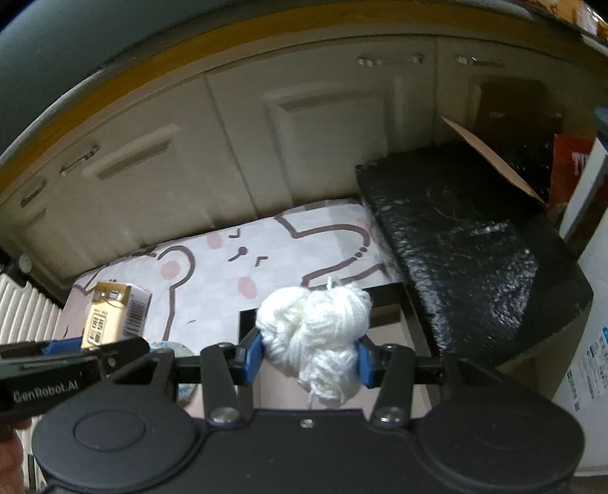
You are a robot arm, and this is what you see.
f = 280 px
Which has more distance from the camera: the point at 377,63 or the point at 476,103?
the point at 476,103
The black cushion near 467,243 is how far from the camera, in mm?
307 mm
How much distance separates the camera from the black box near 384,300, in mm?
335 mm
How far does the point at 397,396 lie from the point of view of this shot, in mm?
62 mm
what depth is the point at 219,181 at
(Unit: mm)
453 mm
Figure out whether the point at 113,245 or the point at 267,91 is nearer the camera.
the point at 267,91
what is distance of the point at 397,220 to the camera
(Unit: mm)
359 mm
